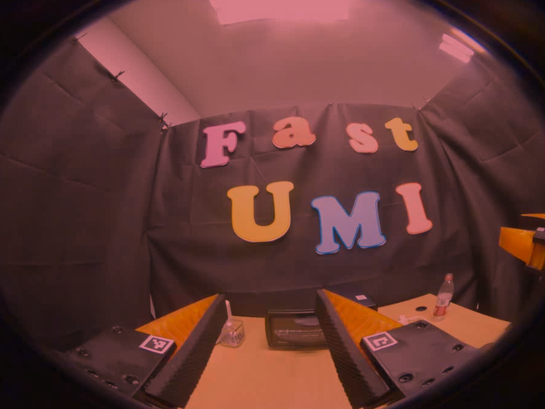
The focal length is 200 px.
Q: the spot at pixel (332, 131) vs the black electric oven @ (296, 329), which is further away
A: the spot at pixel (332, 131)
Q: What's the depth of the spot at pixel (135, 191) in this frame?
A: about 0.901 metres
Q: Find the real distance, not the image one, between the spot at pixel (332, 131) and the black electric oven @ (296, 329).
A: about 1.142 metres
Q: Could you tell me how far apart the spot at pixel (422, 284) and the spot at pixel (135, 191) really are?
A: about 1.672 metres
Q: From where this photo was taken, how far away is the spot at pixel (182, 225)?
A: about 0.977 metres
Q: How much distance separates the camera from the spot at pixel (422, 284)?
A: about 0.711 metres
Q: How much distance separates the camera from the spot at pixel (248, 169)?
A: about 1.062 metres
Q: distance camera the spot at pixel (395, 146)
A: about 0.982 metres
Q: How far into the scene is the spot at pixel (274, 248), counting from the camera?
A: about 0.920 metres
